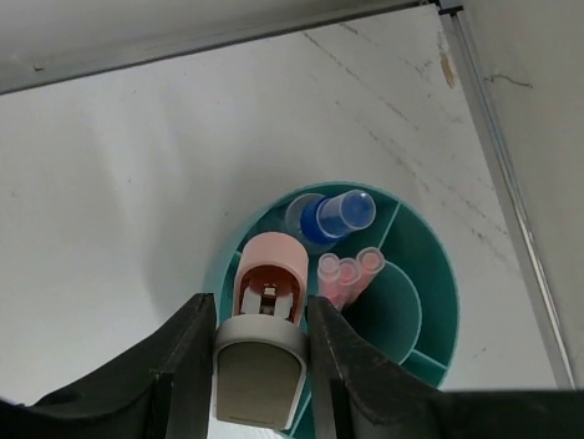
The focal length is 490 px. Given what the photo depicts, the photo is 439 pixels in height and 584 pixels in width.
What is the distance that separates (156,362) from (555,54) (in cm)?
41.0

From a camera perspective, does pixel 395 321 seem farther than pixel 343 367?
Yes

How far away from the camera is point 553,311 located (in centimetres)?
44.6

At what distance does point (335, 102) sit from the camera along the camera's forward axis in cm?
39.0

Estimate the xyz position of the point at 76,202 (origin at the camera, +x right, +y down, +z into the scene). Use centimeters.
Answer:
(-14.2, -1.1, 31.9)

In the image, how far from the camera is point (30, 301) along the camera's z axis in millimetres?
302

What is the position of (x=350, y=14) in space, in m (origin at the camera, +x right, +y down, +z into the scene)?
(0.049, -0.170, 0.417)

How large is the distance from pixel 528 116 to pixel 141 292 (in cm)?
35.0

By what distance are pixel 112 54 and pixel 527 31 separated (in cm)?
32.5

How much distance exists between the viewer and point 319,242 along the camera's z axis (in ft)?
0.784

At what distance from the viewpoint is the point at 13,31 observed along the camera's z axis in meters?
0.303

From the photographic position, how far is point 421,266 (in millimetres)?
307

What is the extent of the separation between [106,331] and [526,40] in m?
0.396

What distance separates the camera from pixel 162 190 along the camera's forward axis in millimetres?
338

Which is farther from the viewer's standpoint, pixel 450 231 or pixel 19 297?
pixel 450 231

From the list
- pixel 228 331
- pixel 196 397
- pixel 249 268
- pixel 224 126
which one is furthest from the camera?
pixel 224 126

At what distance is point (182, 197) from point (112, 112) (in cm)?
7.4

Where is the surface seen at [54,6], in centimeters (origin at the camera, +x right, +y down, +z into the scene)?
(-14.3, -12.8, 29.6)

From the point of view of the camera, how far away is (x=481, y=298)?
414 millimetres

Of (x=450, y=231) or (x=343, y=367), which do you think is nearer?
(x=343, y=367)

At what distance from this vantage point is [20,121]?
1.030 feet

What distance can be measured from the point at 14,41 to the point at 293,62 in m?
0.191

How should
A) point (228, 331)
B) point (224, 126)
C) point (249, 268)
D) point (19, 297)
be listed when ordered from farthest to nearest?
point (224, 126) → point (19, 297) → point (249, 268) → point (228, 331)
